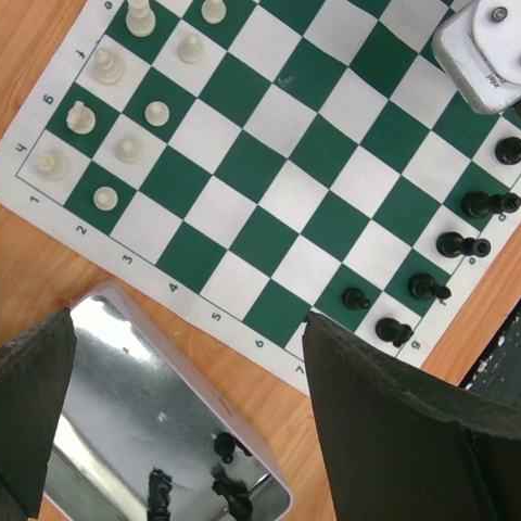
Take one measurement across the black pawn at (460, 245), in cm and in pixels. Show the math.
Actual size ≈ 3.5 cm
Edges: (436, 245), (490, 245)
Apparent size = 490 − 436 = 54 px
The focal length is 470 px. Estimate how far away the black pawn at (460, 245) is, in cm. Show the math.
Depth = focal length × actual size / apparent size = 470 × 3.5 / 54 = 30.5 cm
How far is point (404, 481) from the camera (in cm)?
8.0
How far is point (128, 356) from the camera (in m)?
0.331
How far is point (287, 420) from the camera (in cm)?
34.5
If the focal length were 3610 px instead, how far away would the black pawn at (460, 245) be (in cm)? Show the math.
Depth = focal length × actual size / apparent size = 3610 × 3.5 / 54 = 234.0 cm
